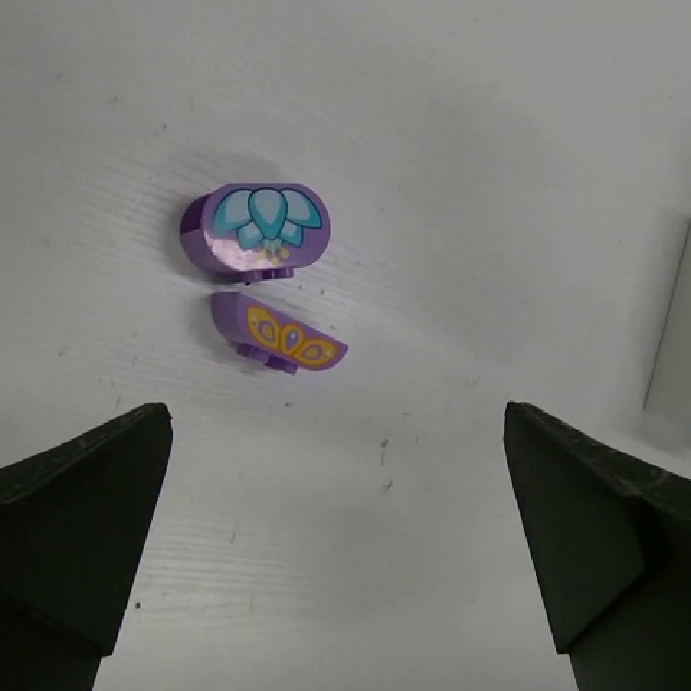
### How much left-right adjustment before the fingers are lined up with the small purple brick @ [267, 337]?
Measured sideways from the fingers, the position of the small purple brick @ [267, 337] is 1.3 inches left.

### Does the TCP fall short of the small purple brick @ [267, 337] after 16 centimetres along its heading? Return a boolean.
False

